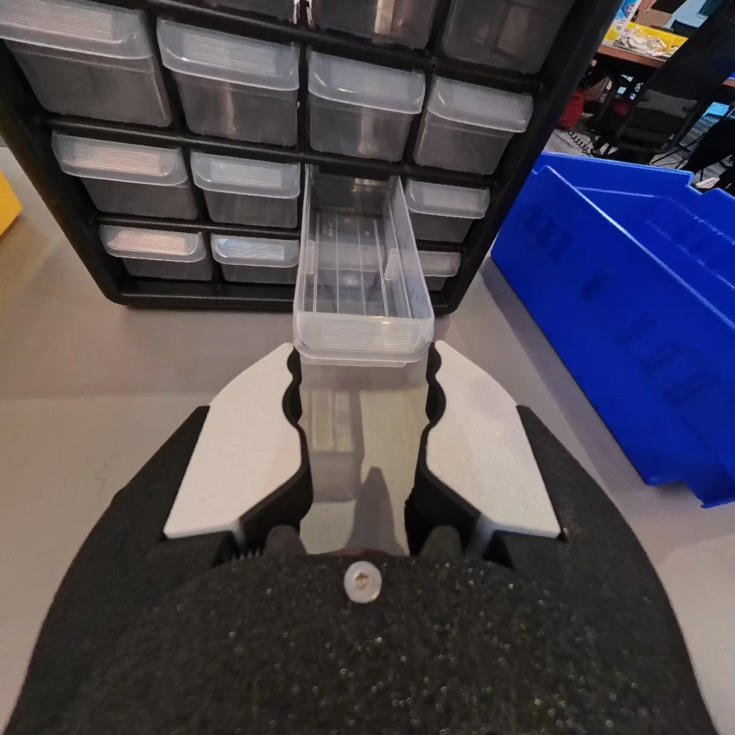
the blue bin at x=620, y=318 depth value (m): 0.213
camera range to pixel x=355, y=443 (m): 0.194
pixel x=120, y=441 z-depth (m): 0.170
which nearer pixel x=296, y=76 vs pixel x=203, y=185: pixel x=296, y=76
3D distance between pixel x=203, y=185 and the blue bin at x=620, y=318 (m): 0.274
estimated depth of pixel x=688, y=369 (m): 0.177
